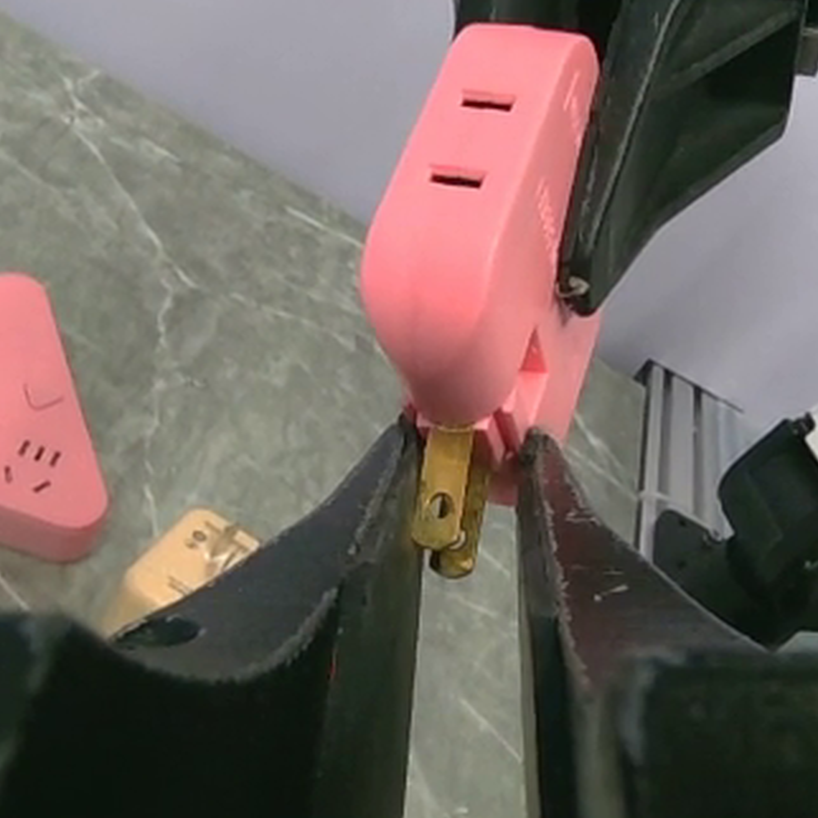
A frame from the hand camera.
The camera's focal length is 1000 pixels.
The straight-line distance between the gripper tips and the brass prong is 2 cm.
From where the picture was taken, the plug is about 12 cm away.
